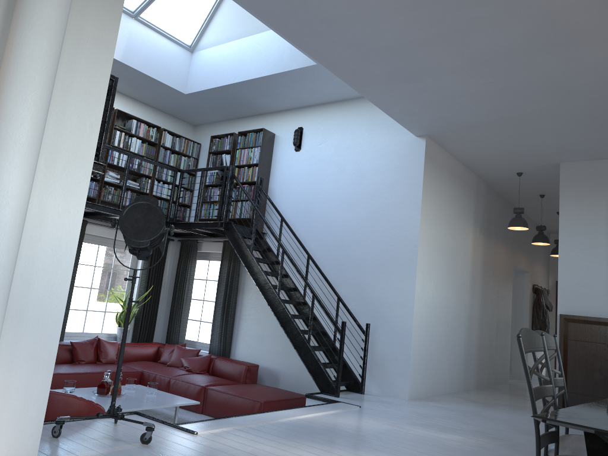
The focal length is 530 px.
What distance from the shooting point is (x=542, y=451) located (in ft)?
14.1

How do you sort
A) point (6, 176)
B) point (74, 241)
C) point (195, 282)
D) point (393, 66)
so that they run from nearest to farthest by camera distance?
point (6, 176) → point (74, 241) → point (393, 66) → point (195, 282)

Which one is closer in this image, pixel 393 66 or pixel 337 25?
pixel 337 25

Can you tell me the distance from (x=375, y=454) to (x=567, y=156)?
204 inches

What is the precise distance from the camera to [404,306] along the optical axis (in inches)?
257

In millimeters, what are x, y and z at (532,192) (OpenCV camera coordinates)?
(3945, -246, 9092)

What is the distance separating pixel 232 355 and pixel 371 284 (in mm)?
2601

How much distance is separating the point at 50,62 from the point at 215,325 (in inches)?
244

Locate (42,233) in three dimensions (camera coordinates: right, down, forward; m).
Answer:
(-1.40, 0.14, 2.81)

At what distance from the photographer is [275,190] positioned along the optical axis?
8.22 meters

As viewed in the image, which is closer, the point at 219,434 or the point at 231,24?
the point at 219,434

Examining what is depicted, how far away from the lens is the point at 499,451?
413cm

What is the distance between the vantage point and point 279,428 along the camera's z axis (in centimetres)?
406

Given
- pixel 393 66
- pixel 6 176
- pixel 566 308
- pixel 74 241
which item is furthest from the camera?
pixel 566 308

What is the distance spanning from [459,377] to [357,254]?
2424mm

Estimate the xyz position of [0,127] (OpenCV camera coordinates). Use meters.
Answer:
(-1.39, -0.36, 2.41)

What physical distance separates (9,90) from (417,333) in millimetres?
5363

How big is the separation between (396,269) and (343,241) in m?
0.91

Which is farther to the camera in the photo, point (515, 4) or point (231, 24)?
point (231, 24)

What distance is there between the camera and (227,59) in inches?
308

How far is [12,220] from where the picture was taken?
7.87ft

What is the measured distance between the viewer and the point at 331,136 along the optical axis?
7.80 meters

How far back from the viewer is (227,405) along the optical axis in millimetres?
6414
